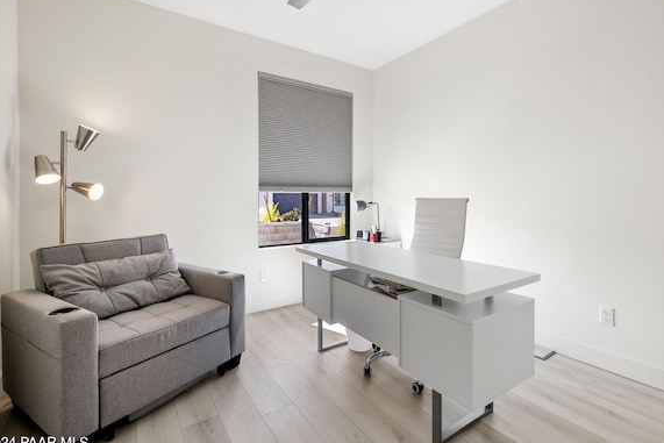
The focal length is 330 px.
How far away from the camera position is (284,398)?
2057mm

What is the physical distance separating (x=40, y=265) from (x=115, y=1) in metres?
2.23

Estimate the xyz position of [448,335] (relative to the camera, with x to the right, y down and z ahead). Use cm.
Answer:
(52, 51, 148)

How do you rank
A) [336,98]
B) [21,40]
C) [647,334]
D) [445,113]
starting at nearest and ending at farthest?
[647,334] → [21,40] → [445,113] → [336,98]

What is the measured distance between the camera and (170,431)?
1.78 m

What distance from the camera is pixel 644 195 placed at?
6.92ft

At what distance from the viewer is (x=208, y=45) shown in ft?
10.7

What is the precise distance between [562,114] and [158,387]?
10.9 ft

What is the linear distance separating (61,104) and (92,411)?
2269 mm

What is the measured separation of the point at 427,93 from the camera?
3622 mm

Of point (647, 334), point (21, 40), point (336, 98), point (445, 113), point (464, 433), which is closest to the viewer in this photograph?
point (464, 433)

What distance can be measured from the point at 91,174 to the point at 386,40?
3.08m

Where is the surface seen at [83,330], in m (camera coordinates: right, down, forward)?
(-1.14, 0.50, 1.59)

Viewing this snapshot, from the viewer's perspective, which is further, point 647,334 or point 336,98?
point 336,98

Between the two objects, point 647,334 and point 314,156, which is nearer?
point 647,334

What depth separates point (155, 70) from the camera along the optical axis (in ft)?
9.87

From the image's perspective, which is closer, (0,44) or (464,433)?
(464,433)

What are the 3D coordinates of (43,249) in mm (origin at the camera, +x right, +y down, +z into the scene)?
(-1780, 171, 2145)

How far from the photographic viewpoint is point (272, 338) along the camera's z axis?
2.93m

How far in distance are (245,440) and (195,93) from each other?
288cm

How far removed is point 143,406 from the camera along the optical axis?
186cm

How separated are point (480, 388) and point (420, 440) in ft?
1.64

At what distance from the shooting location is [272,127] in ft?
12.0
